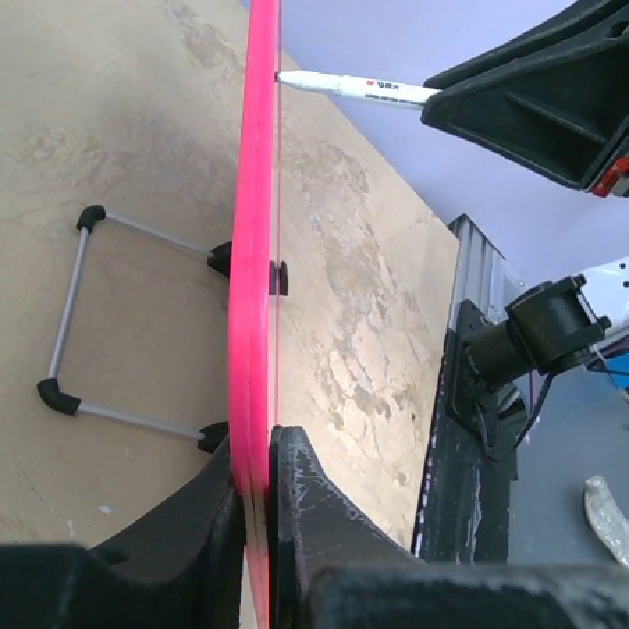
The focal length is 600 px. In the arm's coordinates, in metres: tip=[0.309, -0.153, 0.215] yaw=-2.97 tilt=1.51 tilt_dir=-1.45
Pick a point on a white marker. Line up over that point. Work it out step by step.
White marker: at (381, 91)
Going straight down, the gripper lands at: (10, 604)
Offset right in the image ≈ 0.039 m
Offset up in the image ≈ 0.178 m
Image right, in the arm's axes = (cos(yaw), sin(yaw)) = (cos(-2.97), sin(-2.97)) = (-0.985, -0.171)
Image up, in the arm's axes = (-sin(yaw), cos(yaw)) = (0.171, -0.985)
Move = offset right × image right + offset up × image up = 0.039 × (-0.985, -0.171) + 0.178 × (0.171, -0.985) = (-0.008, -0.182) m
Target = tip + move = (0.309, -0.153) + (-0.008, -0.182) = (0.301, -0.335) m
Distance to move = √((-0.008)² + (-0.182)²) = 0.182 m
Lined up before moving (within 0.02 m)? 0.182 ≥ 0.02, so no
